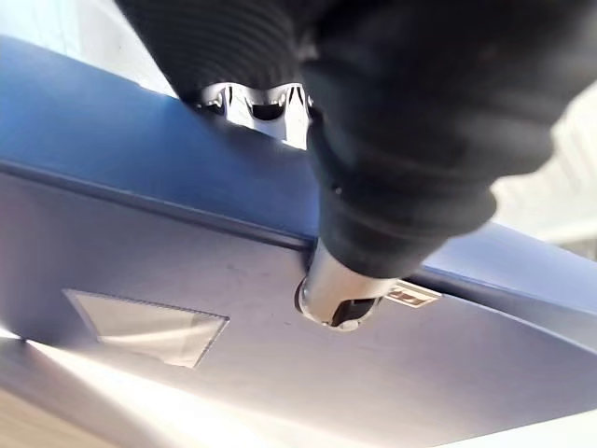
**Please compare the surface at [110, 231] and the surface at [79, 390] and say which is nearer to the camera.**
The surface at [110, 231].

**What's the range from the camera to the surface at [512, 376]?**
19.3 centimeters.

**Work out how far the surface at [56, 293] is from the camera's viewpoint.**
16.7 centimeters.

**The surface at [330, 219] — depth?**
7.9 centimeters.

